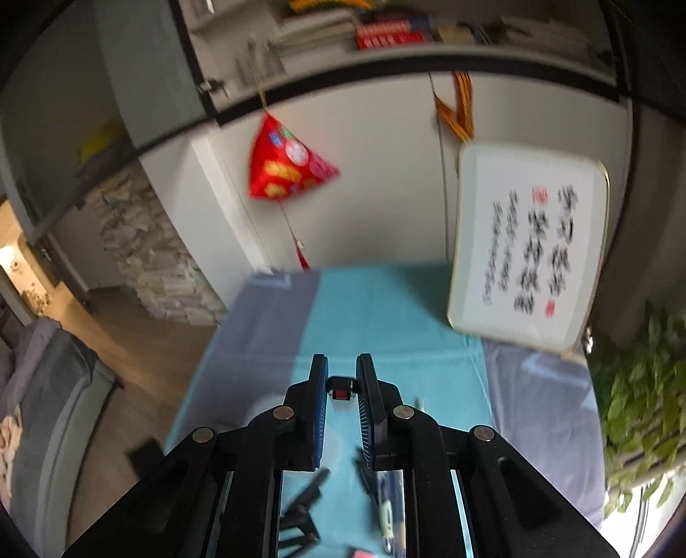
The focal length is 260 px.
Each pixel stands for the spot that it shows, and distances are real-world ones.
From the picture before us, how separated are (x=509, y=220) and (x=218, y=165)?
0.658 m

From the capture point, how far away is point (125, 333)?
1.444 m

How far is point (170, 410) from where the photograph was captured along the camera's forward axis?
94.2 cm

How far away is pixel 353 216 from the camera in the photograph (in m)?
0.628

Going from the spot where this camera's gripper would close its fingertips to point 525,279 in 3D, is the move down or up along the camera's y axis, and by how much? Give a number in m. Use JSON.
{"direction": "up", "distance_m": 0.052}

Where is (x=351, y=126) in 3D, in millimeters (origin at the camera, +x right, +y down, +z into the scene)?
(21, -343, 467)

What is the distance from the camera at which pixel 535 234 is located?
0.772 ft

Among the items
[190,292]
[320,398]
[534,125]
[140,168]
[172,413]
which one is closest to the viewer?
[320,398]

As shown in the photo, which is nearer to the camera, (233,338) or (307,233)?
(233,338)

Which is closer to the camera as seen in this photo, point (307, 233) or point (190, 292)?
point (307, 233)

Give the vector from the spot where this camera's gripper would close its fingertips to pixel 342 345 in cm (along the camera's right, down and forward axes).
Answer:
(0.0, 3.7, 23.4)

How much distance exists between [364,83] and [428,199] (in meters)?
0.295

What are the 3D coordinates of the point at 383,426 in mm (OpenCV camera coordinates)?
(13, 39, 71)

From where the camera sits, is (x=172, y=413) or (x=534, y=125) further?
(x=172, y=413)

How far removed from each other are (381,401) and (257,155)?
509mm

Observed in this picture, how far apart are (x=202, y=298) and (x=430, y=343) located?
1090 millimetres

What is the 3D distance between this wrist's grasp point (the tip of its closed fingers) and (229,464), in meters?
0.078

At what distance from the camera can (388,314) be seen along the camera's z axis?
0.383 m

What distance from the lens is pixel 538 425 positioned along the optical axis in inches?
8.15

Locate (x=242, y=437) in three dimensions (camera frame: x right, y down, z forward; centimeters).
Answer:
(-3.0, 4.3, 6.7)

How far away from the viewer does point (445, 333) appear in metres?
0.333

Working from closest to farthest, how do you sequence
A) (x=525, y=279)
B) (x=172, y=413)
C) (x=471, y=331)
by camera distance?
1. (x=525, y=279)
2. (x=471, y=331)
3. (x=172, y=413)

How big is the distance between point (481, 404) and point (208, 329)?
4.326 feet

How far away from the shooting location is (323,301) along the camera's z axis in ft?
1.431

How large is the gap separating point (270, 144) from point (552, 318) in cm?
55.0

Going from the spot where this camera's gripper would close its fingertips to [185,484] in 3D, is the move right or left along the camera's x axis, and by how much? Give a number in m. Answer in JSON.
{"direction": "left", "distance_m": 0.039}

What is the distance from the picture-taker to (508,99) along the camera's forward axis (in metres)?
0.339
